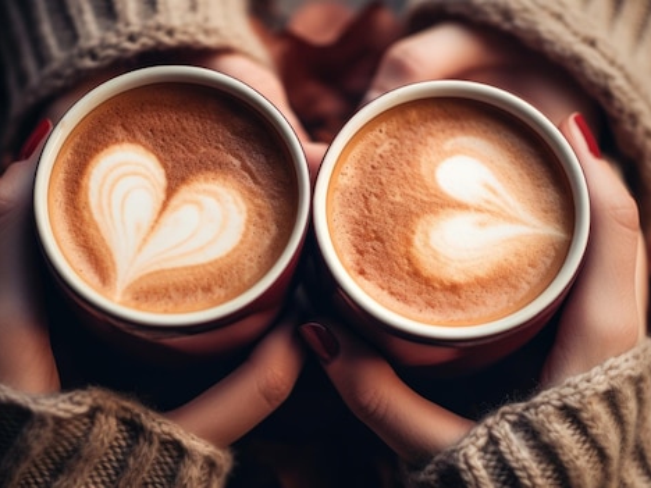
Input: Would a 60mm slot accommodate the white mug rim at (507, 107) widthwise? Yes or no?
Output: No
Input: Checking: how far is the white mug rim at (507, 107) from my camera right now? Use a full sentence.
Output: As far as I can tell, the white mug rim at (507, 107) is 392mm from the camera.
